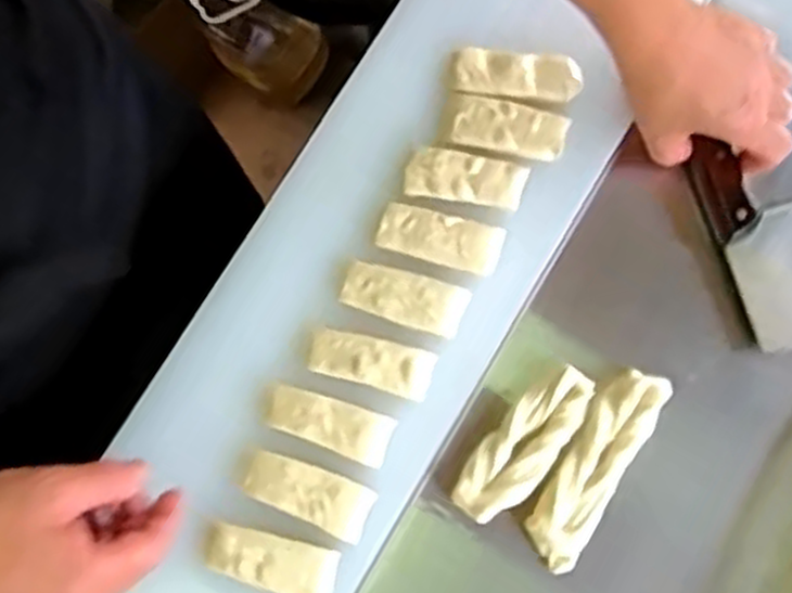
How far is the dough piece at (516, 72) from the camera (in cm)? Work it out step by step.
Edge pixels: (451, 68), (582, 83)
True size ≈ 9.0 cm
Apparent size = √((582 − 451)² + (83 − 68)²) = 132 px
Focal length ≈ 870 px
Depth = focal length × true size ÷ apparent size = 870 × 9.0 ÷ 132 = 59.3 cm
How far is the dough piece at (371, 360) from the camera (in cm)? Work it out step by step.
Edge pixels: (310, 343), (431, 379)
True size ≈ 8.1 cm
Apparent size = √((431 − 310)² + (379 − 343)²) = 126 px
Depth = focal length × true size ÷ apparent size = 870 × 8.1 ÷ 126 = 55.9 cm
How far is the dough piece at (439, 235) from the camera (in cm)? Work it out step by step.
Edge pixels: (379, 221), (500, 255)
True size ≈ 8.2 cm
Apparent size = √((500 − 379)² + (255 − 221)²) = 126 px
Depth = focal length × true size ÷ apparent size = 870 × 8.2 ÷ 126 = 56.6 cm
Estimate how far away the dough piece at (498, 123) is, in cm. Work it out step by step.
Edge pixels: (443, 115), (566, 139)
True size ≈ 8.4 cm
Apparent size = √((566 − 443)² + (139 − 115)²) = 125 px
Depth = focal length × true size ÷ apparent size = 870 × 8.4 ÷ 125 = 58.5 cm
